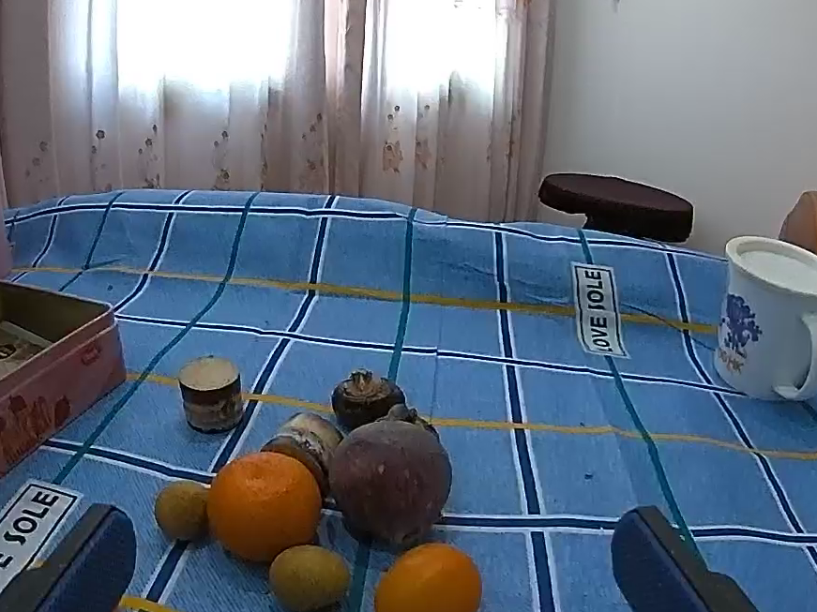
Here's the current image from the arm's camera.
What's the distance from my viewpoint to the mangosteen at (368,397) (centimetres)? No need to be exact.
31 centimetres or so.
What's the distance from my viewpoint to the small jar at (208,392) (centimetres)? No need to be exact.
29 centimetres or so.
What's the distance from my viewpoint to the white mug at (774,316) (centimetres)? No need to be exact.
32 centimetres or so.
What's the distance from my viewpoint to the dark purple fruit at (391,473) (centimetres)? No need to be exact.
22 centimetres or so.
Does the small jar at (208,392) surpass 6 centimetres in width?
no
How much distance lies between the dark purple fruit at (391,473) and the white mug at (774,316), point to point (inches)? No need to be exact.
Just about 11 inches.
